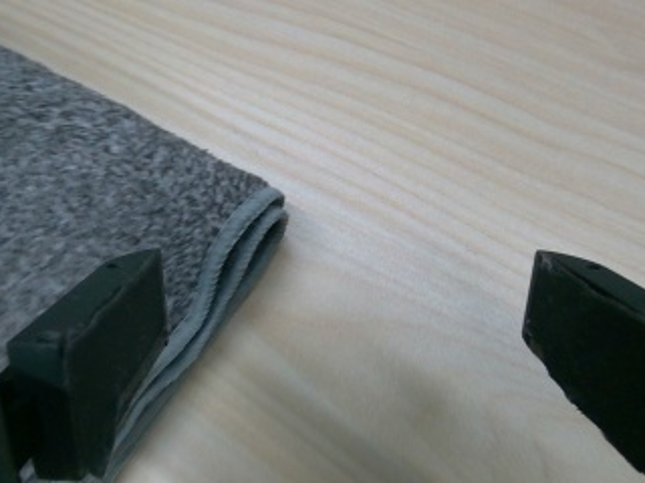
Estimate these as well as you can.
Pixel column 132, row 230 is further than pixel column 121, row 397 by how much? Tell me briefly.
Close to 6 cm.

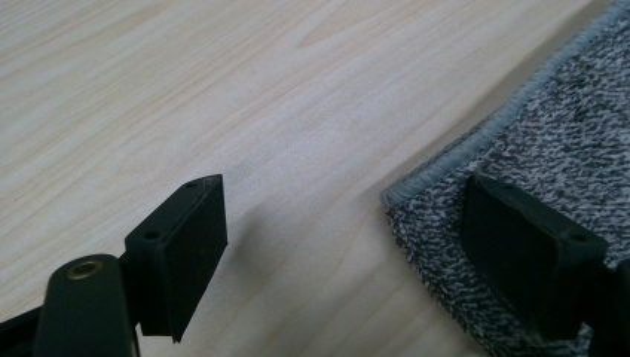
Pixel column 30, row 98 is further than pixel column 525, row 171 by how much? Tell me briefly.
Close to 4 cm.

